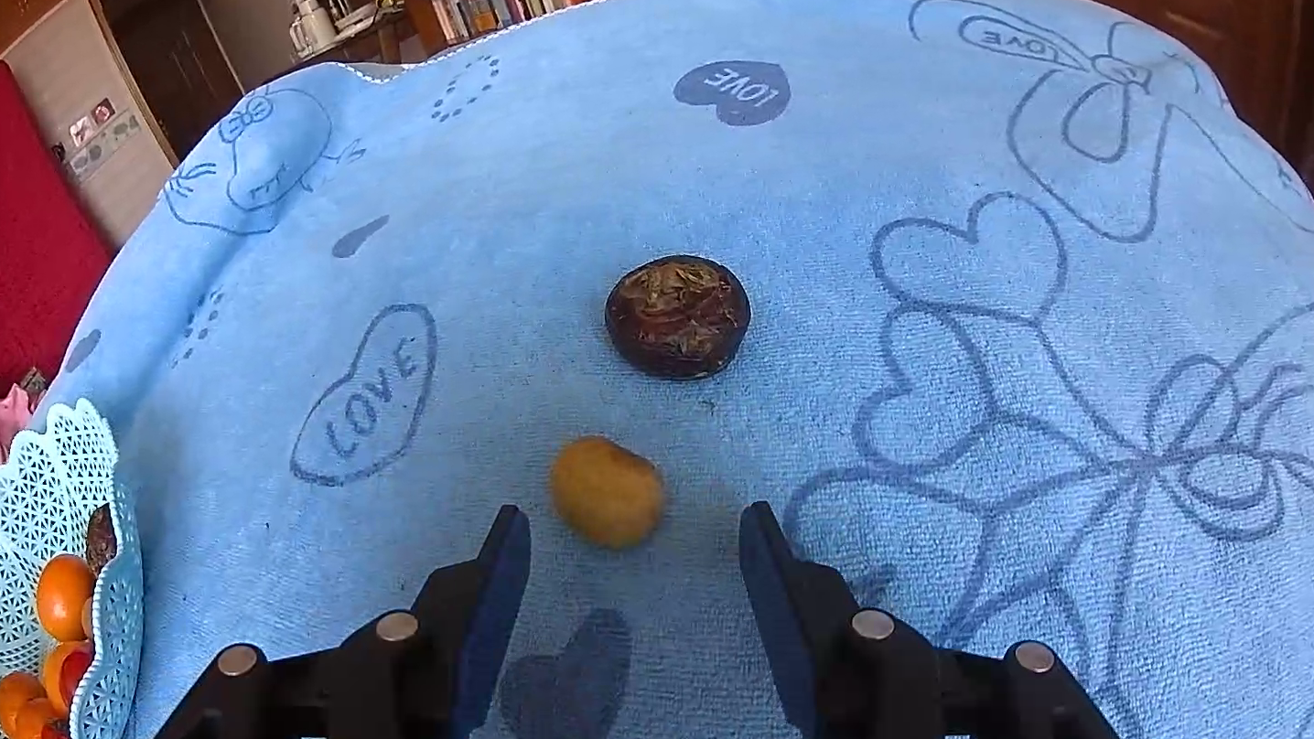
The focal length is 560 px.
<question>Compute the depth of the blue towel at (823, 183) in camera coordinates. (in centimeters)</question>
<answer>About 20.0 centimeters.</answer>
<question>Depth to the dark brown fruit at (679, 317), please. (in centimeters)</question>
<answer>About 15.4 centimeters.</answer>
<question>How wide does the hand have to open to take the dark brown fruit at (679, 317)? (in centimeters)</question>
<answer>About 4.1 centimeters.</answer>
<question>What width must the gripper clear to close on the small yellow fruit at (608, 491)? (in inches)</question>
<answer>About 1.1 inches.</answer>
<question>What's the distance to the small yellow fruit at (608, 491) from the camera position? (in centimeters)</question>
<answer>About 12.6 centimeters.</answer>
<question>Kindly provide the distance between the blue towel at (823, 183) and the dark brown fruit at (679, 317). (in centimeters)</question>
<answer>About 9.5 centimeters.</answer>
